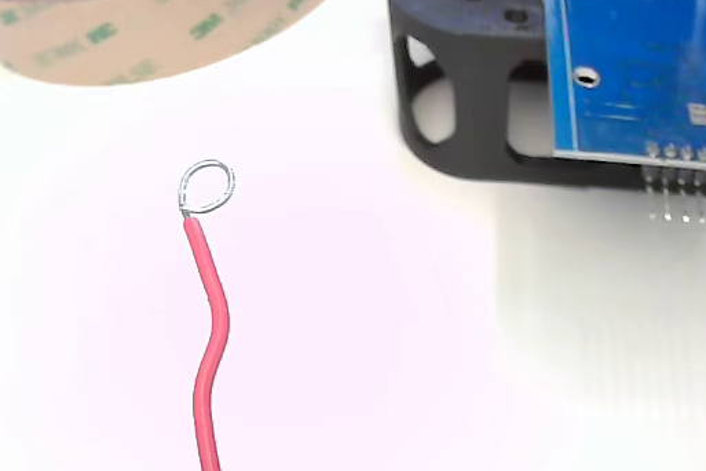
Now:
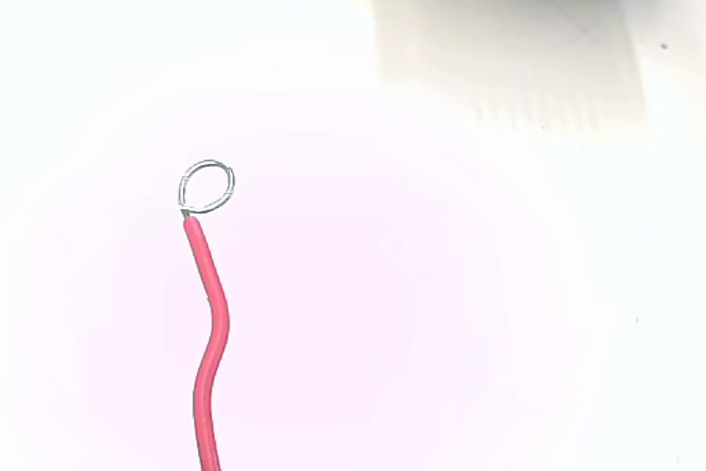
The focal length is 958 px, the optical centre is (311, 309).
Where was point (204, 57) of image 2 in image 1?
[346, 271]
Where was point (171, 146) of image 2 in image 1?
[314, 359]
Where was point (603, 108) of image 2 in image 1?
[703, 327]
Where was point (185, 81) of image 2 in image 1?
[328, 295]
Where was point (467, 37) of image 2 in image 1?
[586, 257]
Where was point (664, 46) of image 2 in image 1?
out of view
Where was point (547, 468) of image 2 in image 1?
out of view
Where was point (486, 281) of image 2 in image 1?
out of view
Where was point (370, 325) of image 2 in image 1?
out of view
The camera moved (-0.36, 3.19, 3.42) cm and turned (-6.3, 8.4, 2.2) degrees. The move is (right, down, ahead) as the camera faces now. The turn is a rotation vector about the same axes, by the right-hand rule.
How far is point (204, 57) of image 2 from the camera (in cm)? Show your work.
Same point in image 1: (346, 271)
Lens distortion: too large to triangulate
Estimated depth ≈ 29.6 cm
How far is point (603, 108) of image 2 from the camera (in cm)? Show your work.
Same point in image 1: (703, 327)
Lens distortion: too large to triangulate
Estimated depth ≈ 28.5 cm
